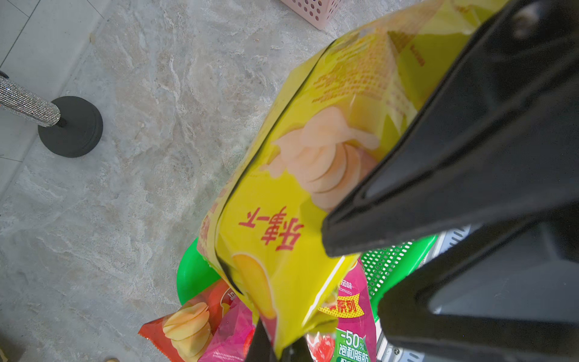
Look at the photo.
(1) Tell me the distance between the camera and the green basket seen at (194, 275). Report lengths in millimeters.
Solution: 297
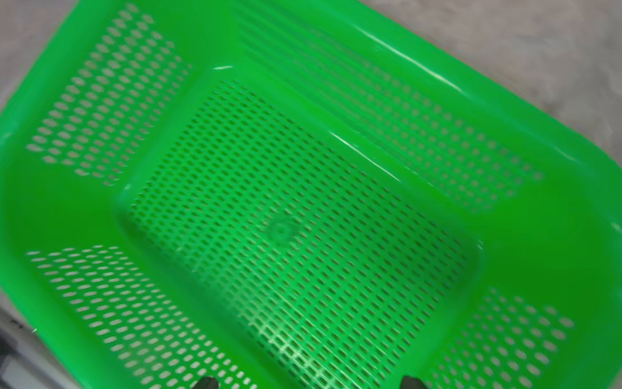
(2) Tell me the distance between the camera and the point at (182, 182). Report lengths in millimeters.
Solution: 283
